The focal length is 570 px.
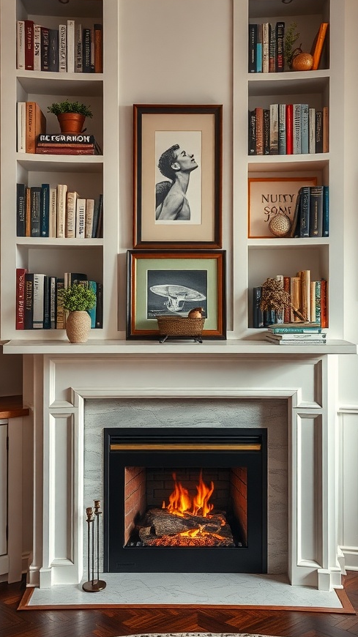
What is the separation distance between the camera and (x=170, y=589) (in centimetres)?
276

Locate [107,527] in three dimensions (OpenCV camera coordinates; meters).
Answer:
(-0.36, 1.05, 2.91)

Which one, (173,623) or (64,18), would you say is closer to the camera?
(173,623)

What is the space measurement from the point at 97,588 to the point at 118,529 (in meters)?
0.28

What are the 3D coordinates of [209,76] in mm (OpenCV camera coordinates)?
(154, -1240, 2888)

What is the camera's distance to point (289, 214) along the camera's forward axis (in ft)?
10.0

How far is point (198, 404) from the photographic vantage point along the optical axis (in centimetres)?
289

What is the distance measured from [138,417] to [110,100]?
5.29ft

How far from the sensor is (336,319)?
113 inches

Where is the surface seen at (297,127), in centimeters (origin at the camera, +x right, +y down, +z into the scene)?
(60, -97, 288)

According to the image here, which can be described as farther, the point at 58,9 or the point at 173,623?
the point at 58,9

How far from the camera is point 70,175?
10.2 feet

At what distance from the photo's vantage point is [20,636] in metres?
2.43

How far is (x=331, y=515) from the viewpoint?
277 cm

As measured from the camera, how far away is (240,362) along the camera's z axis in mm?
2820

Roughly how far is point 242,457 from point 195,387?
0.43m

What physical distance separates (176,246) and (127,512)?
4.58 ft

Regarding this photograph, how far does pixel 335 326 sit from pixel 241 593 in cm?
135

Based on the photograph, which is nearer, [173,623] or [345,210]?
[173,623]

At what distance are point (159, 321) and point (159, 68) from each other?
4.29 ft

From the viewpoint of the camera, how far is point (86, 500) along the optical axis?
2893 mm
